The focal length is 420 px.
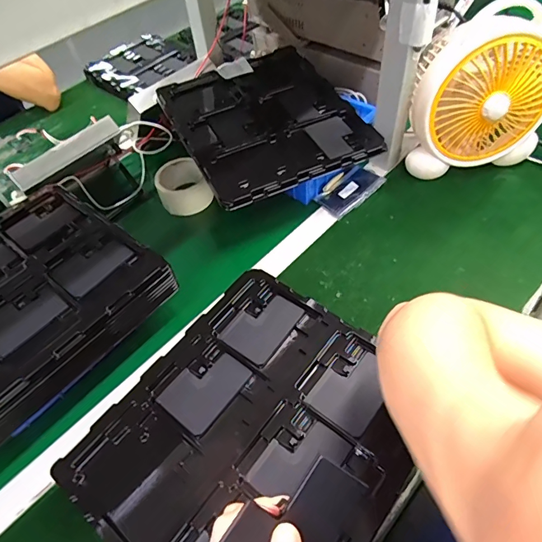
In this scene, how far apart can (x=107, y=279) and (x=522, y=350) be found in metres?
0.43

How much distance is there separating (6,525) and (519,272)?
71.2 cm

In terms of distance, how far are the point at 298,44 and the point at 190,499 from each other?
0.84 meters

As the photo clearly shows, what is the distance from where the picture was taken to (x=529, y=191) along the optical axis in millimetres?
698

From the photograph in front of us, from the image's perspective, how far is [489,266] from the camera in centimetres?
61.4

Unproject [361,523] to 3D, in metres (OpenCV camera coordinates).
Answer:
(0.081, 0.224, 0.373)

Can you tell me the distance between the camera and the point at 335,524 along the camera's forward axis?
1.221 feet

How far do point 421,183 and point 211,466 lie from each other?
56.0cm

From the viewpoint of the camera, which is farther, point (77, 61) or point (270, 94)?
point (77, 61)

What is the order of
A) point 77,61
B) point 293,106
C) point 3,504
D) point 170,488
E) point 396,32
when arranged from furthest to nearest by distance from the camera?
1. point 77,61
2. point 293,106
3. point 396,32
4. point 3,504
5. point 170,488

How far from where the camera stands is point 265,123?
27.18 inches

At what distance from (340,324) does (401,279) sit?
169 mm

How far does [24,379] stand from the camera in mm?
437

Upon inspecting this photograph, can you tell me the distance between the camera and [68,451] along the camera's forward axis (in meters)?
0.43

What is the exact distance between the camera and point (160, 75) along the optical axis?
1002mm

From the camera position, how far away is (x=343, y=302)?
59.4cm

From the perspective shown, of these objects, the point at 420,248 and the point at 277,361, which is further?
the point at 420,248

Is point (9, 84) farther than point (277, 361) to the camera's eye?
Yes

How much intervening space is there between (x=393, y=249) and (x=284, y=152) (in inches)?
8.91

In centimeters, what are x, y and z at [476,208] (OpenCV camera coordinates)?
(33.6, -10.3, 68.5)

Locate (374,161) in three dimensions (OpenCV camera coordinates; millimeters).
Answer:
(185, -195, 749)

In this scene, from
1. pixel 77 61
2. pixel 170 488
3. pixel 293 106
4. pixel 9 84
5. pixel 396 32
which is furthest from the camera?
pixel 77 61

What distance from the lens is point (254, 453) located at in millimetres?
413
